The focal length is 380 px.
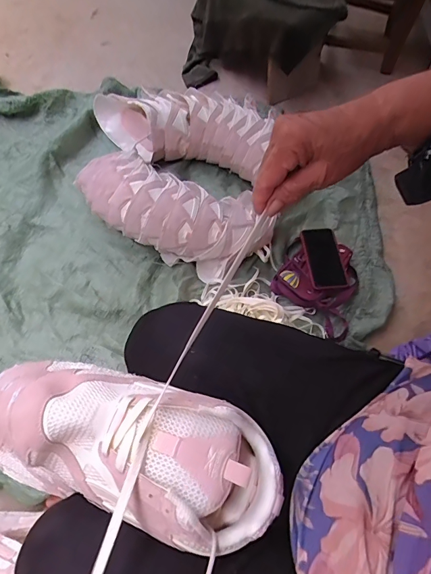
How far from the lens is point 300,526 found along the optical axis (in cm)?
33.3

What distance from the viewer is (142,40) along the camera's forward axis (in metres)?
1.155

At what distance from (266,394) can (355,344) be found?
1.629 ft

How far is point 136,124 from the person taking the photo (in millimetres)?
998

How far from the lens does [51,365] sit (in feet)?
1.347

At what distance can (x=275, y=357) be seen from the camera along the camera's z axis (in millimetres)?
411

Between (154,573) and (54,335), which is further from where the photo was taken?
(54,335)

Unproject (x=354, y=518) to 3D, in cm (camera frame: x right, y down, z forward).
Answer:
(10.3, 17.2, 28.4)

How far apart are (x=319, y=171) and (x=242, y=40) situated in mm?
985

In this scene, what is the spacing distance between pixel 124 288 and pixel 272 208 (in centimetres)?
58.1

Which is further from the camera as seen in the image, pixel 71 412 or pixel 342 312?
pixel 342 312

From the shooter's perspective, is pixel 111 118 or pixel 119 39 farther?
pixel 119 39

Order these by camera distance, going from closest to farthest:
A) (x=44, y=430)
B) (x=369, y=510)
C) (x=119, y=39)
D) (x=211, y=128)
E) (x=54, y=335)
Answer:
(x=369, y=510), (x=44, y=430), (x=54, y=335), (x=211, y=128), (x=119, y=39)

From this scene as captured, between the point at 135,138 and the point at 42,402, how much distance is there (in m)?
0.868

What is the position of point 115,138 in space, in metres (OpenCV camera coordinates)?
(-0.275, -0.407, 1.047)

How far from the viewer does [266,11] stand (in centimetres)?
95.0

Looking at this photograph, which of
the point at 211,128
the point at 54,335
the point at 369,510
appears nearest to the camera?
the point at 369,510

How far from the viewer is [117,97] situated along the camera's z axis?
3.183 feet

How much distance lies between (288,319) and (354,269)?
0.224 m

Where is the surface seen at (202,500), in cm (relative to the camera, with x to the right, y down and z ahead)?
(-1.0, 16.8, 30.0)

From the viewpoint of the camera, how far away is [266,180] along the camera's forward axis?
31.0 centimetres

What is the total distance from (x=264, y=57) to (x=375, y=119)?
3.203 feet

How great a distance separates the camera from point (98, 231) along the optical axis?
923 mm
